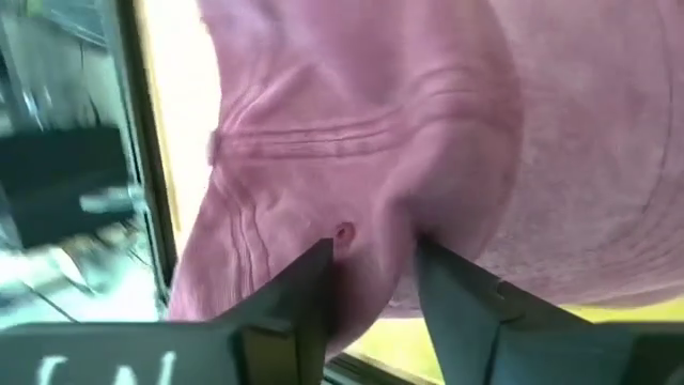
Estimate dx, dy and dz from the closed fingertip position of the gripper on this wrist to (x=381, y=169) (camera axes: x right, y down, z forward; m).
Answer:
(0.002, -0.028, 0.009)

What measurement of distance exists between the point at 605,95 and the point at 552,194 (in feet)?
0.104

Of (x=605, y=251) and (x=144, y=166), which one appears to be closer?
(x=605, y=251)

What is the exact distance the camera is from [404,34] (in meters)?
0.112

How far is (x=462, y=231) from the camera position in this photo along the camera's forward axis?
0.352ft

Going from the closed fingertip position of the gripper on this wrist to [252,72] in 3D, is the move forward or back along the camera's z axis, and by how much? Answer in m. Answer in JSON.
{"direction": "forward", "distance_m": 0.033}

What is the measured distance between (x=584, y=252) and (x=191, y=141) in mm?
293

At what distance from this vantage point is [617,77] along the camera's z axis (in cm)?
9.6

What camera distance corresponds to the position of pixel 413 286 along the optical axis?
0.105 m

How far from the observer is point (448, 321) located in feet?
0.260

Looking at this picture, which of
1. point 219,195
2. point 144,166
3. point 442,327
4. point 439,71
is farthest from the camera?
point 144,166

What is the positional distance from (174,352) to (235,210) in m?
0.106

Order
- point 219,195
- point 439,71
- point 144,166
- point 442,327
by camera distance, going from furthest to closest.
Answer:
point 144,166 > point 219,195 > point 439,71 > point 442,327

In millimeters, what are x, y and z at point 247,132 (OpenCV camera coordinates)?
(-40, -26, 141)

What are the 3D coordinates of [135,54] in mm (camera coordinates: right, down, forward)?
(-189, -128, 309)

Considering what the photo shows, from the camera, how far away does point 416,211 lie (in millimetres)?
99

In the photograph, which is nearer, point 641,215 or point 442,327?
point 442,327

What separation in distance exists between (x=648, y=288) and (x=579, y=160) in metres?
0.053

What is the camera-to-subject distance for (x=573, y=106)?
3.99 inches

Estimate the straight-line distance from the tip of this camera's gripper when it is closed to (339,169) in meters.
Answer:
0.037

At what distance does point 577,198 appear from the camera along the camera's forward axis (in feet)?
0.356

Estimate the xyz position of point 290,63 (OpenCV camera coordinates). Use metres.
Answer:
(-0.022, -0.052, 0.136)

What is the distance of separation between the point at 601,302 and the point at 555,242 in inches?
1.42

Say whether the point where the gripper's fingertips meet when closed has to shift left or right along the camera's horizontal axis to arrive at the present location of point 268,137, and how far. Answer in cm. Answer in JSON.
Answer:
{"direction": "left", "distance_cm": 4.0}

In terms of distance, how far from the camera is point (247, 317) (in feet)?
0.200

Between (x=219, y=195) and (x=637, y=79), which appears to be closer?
(x=637, y=79)
